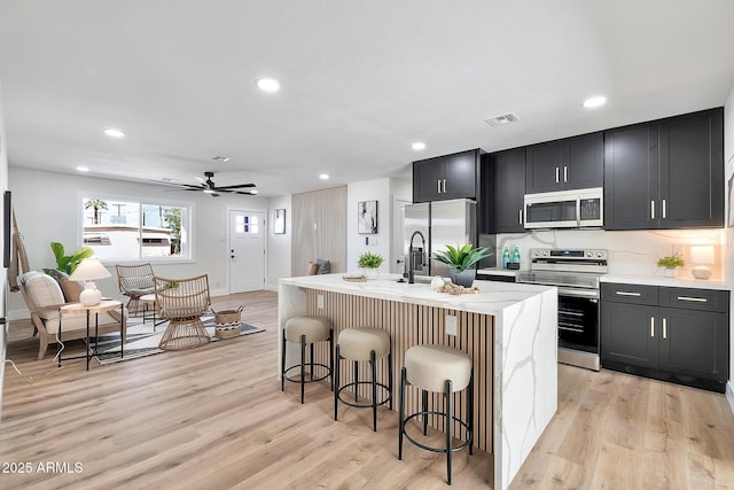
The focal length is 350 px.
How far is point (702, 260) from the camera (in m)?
3.342
